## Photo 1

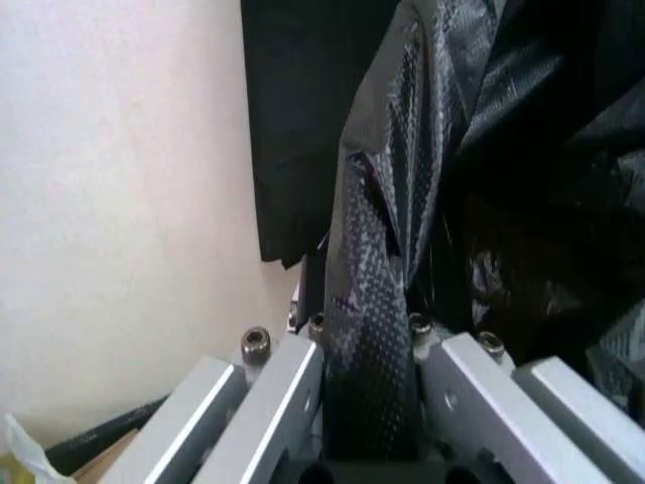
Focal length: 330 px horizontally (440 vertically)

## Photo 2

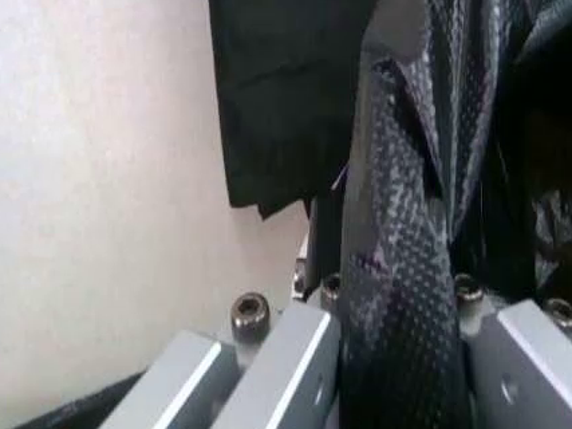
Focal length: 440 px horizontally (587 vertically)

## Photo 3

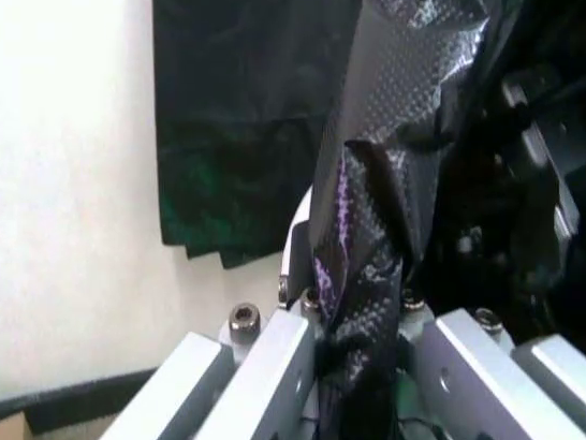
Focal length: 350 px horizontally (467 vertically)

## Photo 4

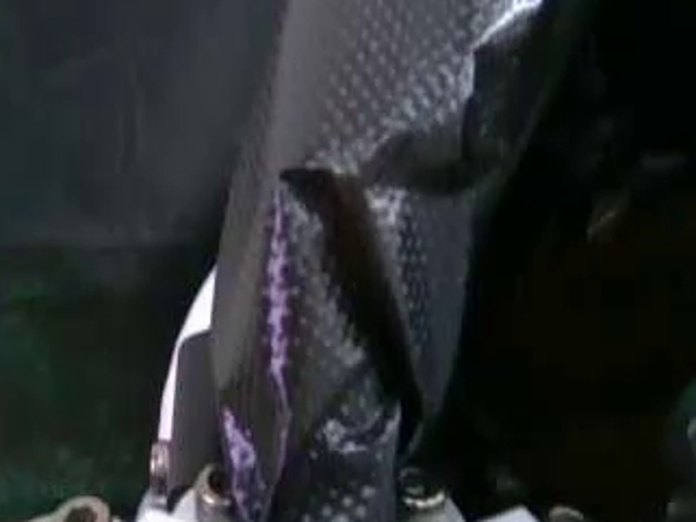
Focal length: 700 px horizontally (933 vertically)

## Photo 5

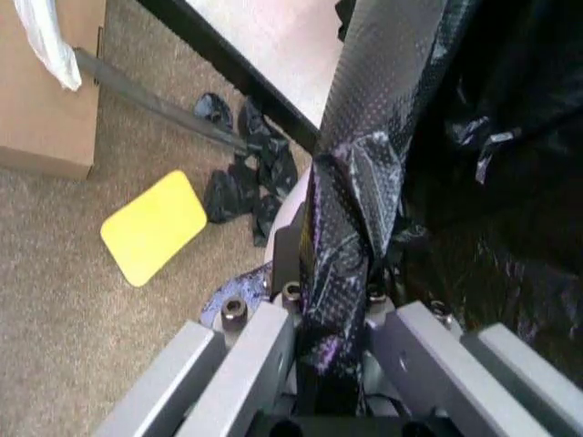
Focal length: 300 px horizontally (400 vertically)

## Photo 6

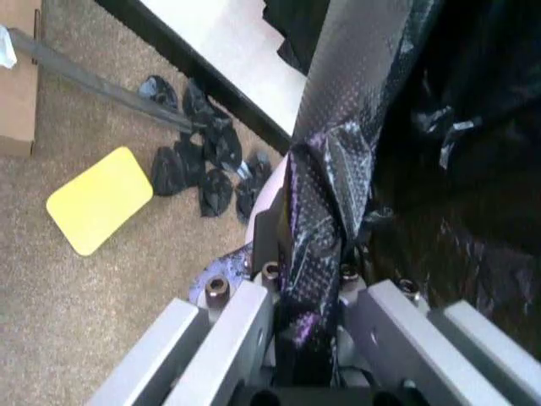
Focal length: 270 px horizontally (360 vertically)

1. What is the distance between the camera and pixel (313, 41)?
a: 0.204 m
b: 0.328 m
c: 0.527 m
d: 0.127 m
b
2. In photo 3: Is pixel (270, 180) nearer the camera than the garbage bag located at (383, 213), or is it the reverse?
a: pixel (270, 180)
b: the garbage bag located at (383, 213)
b
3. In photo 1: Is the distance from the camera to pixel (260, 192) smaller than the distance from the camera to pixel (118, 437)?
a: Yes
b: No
a
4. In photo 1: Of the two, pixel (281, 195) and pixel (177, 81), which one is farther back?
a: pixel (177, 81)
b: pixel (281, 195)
b
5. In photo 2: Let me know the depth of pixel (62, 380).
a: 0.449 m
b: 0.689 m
a
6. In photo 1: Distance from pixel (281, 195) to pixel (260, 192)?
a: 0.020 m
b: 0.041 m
a
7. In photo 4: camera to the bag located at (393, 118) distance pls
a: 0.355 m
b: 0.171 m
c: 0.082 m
c
